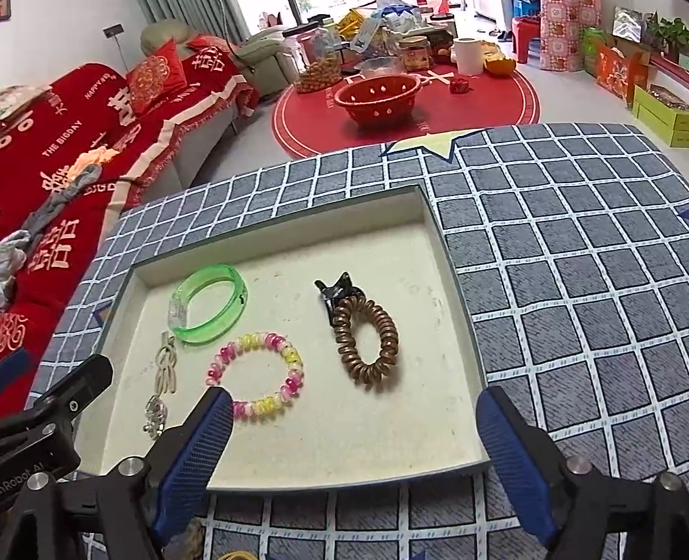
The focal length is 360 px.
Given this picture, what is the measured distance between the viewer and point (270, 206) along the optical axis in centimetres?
37.8

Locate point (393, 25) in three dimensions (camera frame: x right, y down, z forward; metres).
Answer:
(0.154, -0.841, 0.970)

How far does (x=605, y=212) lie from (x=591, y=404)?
178 millimetres

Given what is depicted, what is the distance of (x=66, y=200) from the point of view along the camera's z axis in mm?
983

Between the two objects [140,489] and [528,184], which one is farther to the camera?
[528,184]

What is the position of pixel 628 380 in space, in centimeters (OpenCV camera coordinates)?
(16.9, 5.8, 16.1)

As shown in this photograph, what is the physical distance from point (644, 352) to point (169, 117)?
172.7cm

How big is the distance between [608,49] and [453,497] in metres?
2.35

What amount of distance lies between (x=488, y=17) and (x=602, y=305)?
13.283 ft

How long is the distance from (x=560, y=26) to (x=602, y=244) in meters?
2.32

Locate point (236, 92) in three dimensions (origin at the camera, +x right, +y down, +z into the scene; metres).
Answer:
(-0.641, -1.113, 1.871)

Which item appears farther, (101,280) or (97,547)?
(101,280)

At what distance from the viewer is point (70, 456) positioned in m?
0.10

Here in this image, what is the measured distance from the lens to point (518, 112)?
626mm

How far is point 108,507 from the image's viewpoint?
52mm

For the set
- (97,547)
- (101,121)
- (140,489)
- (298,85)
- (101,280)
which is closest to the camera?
(140,489)

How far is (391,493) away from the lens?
166 millimetres

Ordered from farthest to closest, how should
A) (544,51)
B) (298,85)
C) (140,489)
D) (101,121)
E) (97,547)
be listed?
(544,51)
(101,121)
(298,85)
(97,547)
(140,489)

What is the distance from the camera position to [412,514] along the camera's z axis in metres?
0.15

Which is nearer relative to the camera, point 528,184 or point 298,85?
point 528,184

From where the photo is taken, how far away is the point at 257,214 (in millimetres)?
373

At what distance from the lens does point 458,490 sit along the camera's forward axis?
15.7 centimetres

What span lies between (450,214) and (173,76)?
2060mm
